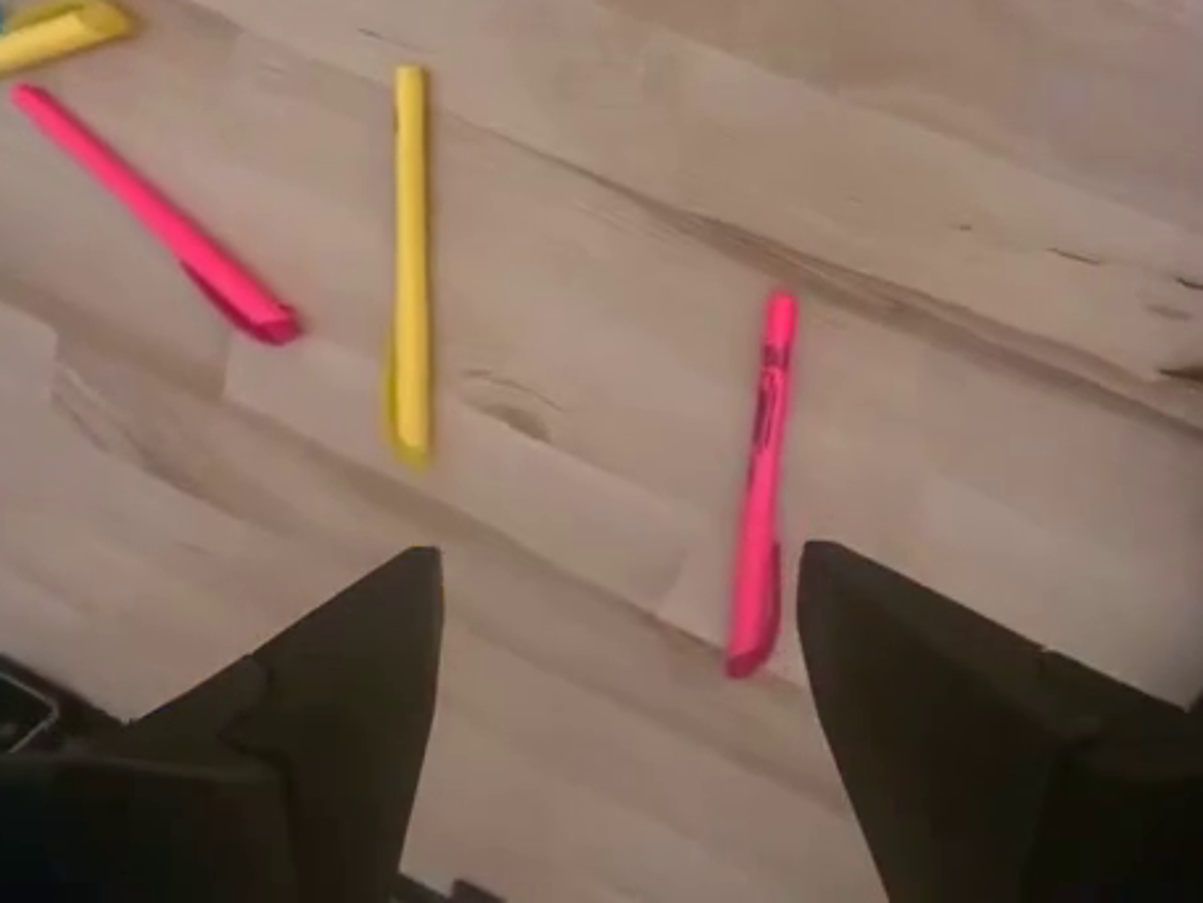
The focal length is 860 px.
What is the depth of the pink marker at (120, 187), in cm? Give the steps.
Physical size ≈ 13.7 cm
Endpoints: (14, 92), (289, 339)
Size in pixels = √((289 - 14)² + (339 - 92)²) = 370 px
Distance from the camera = focal length · physical size / size in pixels = 860 · 13.7 / 370 = 31.8 cm
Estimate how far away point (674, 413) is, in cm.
28.8
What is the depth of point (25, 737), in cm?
40.2
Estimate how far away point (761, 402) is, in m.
0.275
